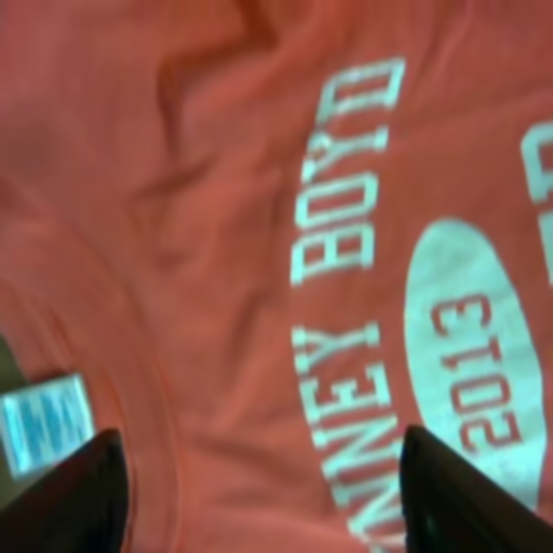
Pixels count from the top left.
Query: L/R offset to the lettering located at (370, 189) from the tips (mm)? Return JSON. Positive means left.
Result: {"left_mm": -48}
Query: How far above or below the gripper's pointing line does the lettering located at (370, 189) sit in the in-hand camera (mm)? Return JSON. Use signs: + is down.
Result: {"down_mm": -7}
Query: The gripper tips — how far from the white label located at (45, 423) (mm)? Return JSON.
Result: {"estimate_mm": 173}
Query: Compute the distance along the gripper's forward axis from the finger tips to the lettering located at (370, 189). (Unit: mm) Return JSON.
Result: {"estimate_mm": 154}
